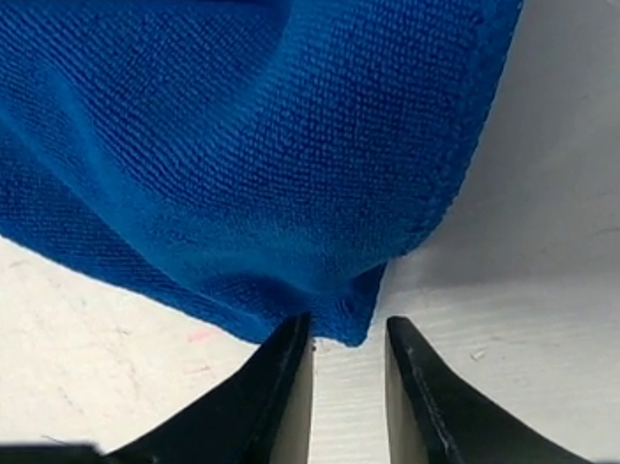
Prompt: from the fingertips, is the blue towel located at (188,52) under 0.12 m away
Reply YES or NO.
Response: YES

